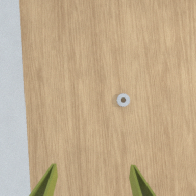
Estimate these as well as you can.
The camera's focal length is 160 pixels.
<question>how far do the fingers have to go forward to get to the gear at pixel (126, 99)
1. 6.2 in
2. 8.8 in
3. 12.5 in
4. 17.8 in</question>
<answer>2.</answer>
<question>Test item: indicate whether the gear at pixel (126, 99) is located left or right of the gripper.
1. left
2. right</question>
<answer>2.</answer>
